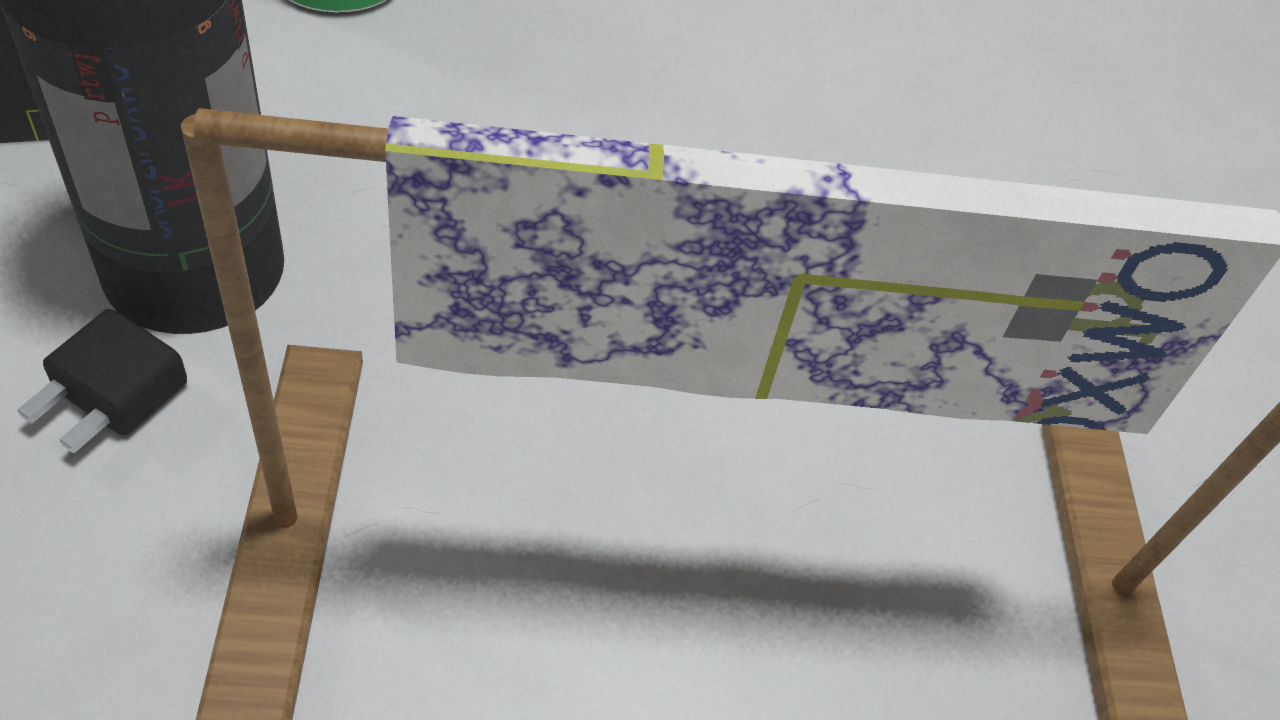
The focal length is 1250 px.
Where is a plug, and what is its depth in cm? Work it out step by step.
Location: (108, 377)
Endpoints: (63, 344), (136, 426)
Span in the image = √((136 − 63)² + (426 − 344)²) = 110 px
True span ≈ 4.2 cm
Depth = focal length × true span / span in the image = 1250 × 4.2 / 110 = 47.7 cm
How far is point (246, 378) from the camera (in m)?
0.382
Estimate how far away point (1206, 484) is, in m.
0.424
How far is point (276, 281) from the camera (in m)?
0.534
